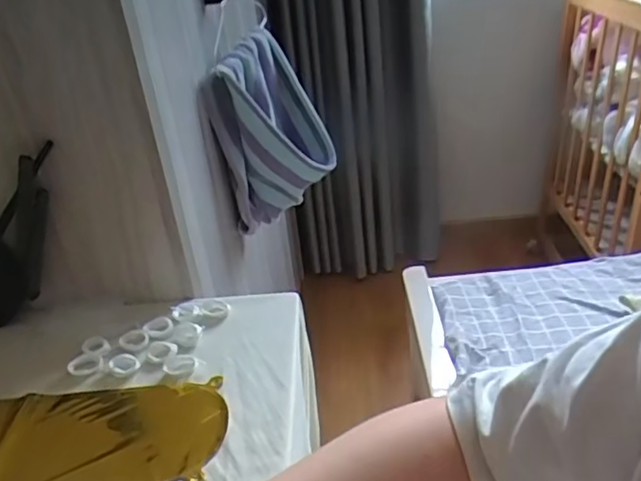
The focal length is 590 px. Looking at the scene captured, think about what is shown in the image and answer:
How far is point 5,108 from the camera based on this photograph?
58.2cm

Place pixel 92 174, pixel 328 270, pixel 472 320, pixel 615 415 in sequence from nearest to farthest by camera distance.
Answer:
1. pixel 615 415
2. pixel 92 174
3. pixel 472 320
4. pixel 328 270

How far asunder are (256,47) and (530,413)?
0.73m

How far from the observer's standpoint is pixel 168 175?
630mm

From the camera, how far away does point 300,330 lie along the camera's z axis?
649mm

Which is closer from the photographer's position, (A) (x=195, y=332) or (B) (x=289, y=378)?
(B) (x=289, y=378)

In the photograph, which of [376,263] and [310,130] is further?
[376,263]

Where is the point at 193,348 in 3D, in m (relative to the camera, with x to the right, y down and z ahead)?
(-0.131, 0.111, 0.604)

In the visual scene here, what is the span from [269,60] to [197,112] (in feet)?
0.71

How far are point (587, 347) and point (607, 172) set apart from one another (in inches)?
60.08

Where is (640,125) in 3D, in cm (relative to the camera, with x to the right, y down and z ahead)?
(85.4, -30.7, 156.3)

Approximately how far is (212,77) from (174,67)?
13.3 centimetres

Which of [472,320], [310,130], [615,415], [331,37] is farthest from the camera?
[331,37]

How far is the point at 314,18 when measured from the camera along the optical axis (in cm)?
153.6

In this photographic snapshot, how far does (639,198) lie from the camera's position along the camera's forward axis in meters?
1.41

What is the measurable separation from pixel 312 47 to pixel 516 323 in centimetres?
91.2

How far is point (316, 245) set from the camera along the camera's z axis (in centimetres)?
193.5

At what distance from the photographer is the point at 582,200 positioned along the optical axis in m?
1.98

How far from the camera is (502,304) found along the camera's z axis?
119.1 centimetres

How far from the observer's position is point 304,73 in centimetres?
165.4

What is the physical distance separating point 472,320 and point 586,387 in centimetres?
87.7

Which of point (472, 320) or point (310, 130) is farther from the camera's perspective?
point (472, 320)

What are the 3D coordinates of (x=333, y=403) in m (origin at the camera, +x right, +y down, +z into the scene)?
(0.035, 0.456, 1.637)
